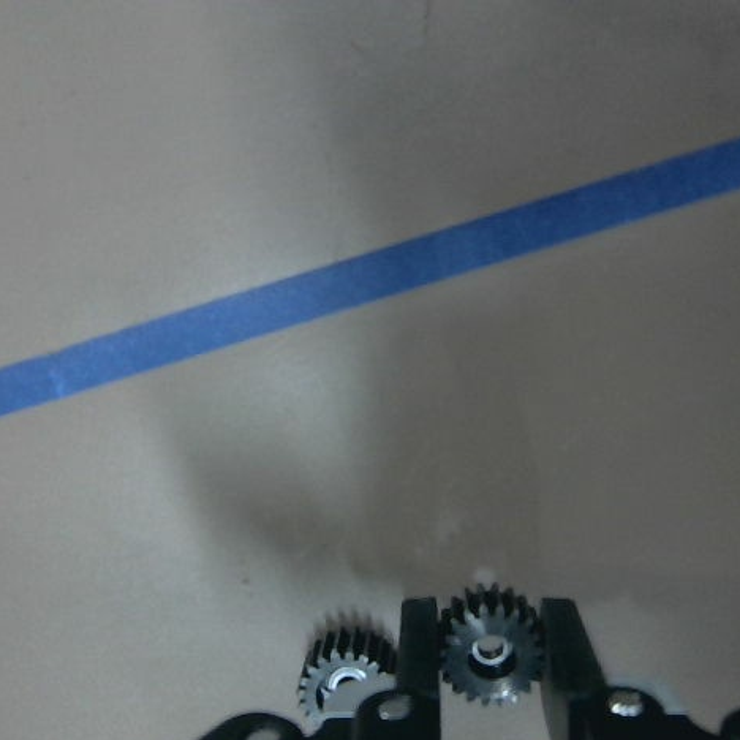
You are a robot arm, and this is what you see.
Estimate the distance from the fingertips to the gear at (x=492, y=664).

Approximately 0.010 meters.

